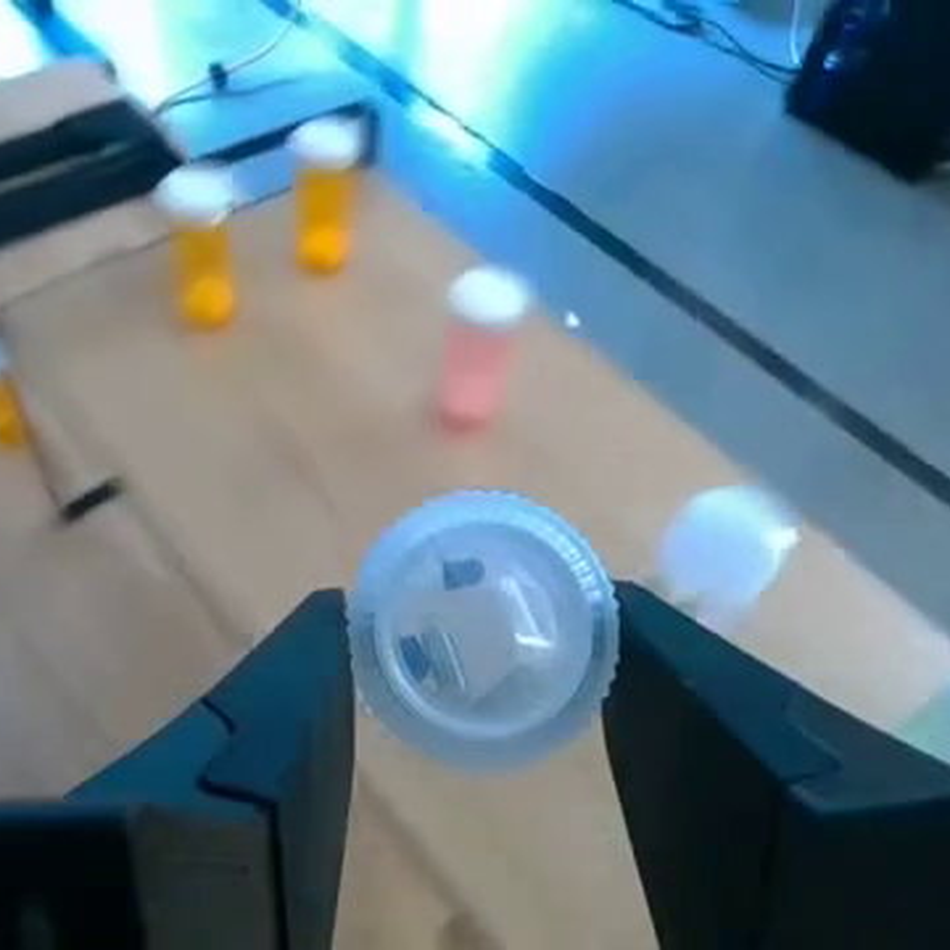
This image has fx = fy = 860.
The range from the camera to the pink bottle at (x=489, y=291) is 29.5 centimetres.
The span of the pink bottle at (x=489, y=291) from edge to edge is 2.5 centimetres.
